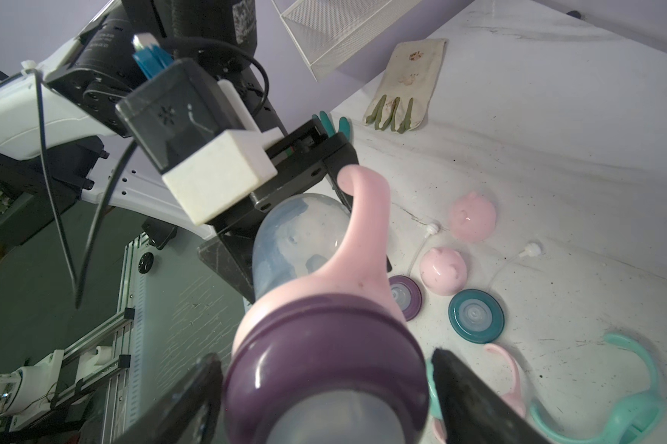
From the fingertips, the distance to the teal collar comes to thirty-three centimetres.
